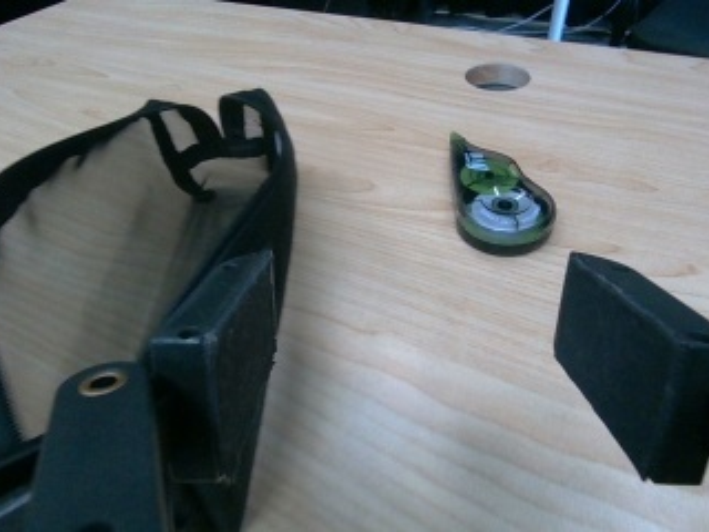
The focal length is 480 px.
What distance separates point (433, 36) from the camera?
438 mm

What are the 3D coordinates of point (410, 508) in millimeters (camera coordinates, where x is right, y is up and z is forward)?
(19, -80, 158)

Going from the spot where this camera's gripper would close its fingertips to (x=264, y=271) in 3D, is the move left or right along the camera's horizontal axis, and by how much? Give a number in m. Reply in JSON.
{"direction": "left", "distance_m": 0.030}

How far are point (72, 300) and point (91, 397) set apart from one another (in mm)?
202

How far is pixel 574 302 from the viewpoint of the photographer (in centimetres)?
9.8

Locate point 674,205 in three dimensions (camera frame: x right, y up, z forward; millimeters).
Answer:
(171, 33, 250)

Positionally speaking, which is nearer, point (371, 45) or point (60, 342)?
point (60, 342)

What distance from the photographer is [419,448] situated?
0.172 metres

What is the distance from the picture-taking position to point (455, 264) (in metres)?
0.233

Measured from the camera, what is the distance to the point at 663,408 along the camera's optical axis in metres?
0.071

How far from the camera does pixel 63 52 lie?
18.91 inches

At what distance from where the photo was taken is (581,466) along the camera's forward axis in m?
0.162

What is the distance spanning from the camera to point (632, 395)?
0.256 ft

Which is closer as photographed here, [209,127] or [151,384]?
[151,384]

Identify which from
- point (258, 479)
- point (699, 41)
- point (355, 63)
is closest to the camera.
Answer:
point (258, 479)

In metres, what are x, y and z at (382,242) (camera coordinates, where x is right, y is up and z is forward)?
(0.015, 0.012, 0.248)

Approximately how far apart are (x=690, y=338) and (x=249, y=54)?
0.446 m

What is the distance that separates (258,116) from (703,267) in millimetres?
225

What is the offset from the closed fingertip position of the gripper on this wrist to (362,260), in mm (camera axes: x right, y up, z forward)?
(-8, 9, 128)

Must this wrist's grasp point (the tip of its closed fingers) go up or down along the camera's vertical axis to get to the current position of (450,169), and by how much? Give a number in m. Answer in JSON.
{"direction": "up", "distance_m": 0.064}

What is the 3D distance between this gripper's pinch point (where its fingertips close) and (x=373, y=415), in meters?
0.086

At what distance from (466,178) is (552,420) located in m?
0.135

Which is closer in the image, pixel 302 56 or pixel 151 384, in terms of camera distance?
pixel 151 384

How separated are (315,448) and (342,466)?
0.47 inches

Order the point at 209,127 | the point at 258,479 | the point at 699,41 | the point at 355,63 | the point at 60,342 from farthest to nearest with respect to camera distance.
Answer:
the point at 699,41
the point at 355,63
the point at 209,127
the point at 60,342
the point at 258,479

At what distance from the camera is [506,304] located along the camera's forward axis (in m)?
0.213

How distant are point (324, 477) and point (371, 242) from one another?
119mm
